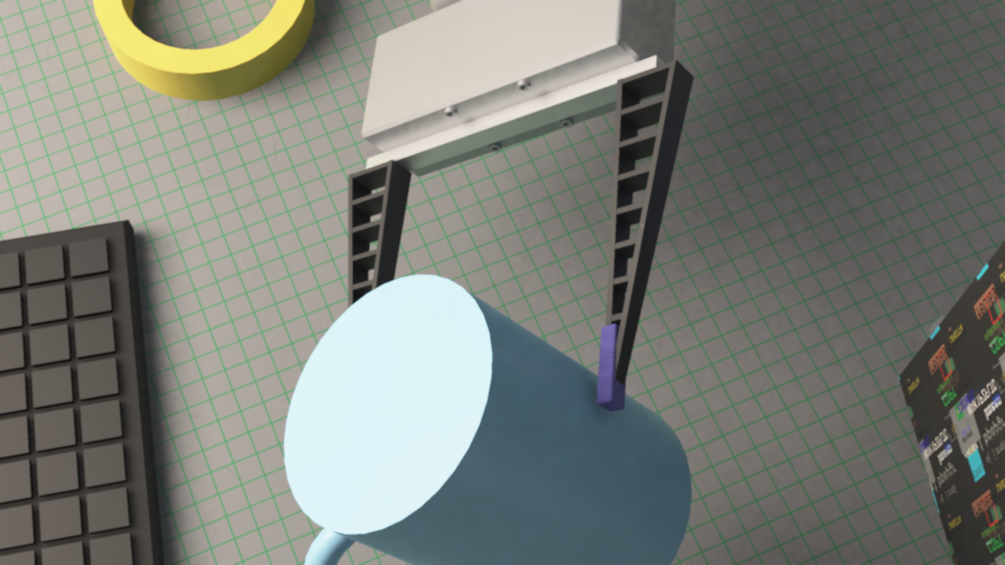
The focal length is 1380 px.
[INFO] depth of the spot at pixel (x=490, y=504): 0.395 m.
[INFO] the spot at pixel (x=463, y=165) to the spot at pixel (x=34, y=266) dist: 0.195 m.
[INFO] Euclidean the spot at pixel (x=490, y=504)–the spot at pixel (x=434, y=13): 0.224 m.
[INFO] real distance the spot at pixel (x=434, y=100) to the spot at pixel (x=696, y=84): 0.184 m.
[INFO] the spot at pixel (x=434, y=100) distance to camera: 0.518 m.
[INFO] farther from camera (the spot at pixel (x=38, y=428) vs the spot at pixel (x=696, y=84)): The spot at pixel (x=696, y=84).
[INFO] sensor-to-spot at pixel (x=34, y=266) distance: 0.600 m.
